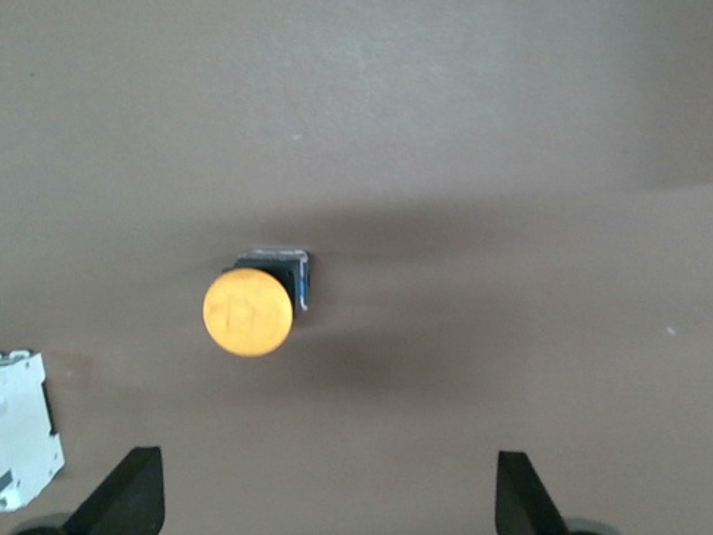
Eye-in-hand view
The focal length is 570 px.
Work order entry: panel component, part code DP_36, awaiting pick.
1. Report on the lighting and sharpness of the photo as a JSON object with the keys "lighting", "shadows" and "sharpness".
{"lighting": "dim and diffuse", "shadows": "soft", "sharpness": "slightly soft and grainy"}
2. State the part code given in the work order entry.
DP_36
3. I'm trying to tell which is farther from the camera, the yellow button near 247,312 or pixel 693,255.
pixel 693,255
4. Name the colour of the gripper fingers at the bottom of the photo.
Black
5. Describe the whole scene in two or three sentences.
A small object with a round yellow top and a dark body stands on a plain brownish-grey surface. Part of a pale, flat-faced item shows at the left edge, and two dark gripper fingers reach in from the bottom. Soft shadows spread to the right of the round-topped object.
